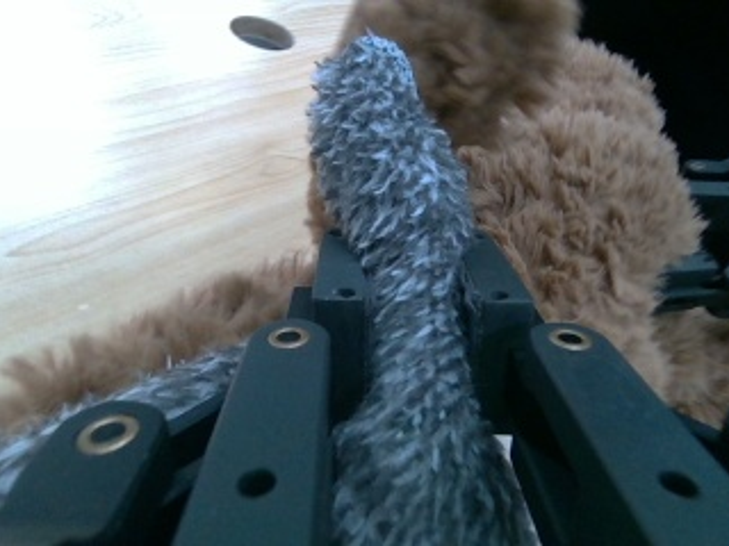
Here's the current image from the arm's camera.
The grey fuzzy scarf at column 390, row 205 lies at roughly 0.097 m from the camera.
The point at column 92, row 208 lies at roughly 0.227 m from the camera.
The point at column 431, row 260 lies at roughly 0.093 m from the camera.
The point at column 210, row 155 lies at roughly 0.275 m from the camera.
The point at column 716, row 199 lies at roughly 0.205 m from the camera.
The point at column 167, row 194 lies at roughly 0.247 m from the camera.
